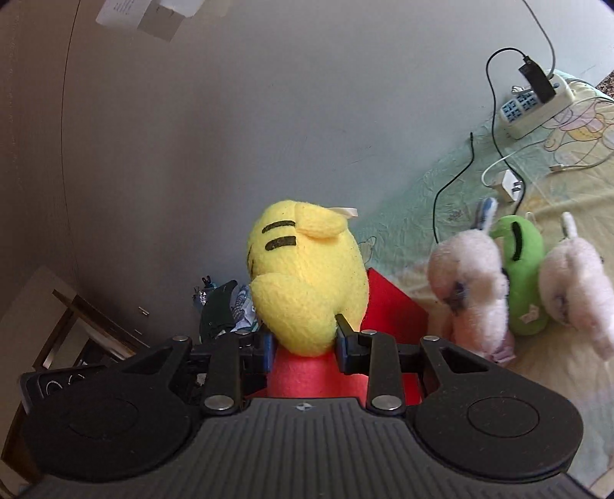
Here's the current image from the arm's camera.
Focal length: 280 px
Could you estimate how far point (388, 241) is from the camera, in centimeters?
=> approximately 61.1 centimeters
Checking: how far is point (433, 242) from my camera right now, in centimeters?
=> approximately 47.0 centimeters
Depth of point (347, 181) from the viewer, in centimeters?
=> approximately 72.2 centimeters
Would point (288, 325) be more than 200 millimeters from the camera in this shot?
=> no
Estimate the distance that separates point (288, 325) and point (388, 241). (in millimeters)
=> approximately 538 millimeters
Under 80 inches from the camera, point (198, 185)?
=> yes
